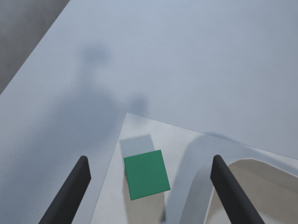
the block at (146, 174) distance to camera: 20 cm
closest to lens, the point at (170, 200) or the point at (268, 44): The point at (170, 200)
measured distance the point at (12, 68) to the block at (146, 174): 36 cm
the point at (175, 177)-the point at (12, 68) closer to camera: The point at (175, 177)
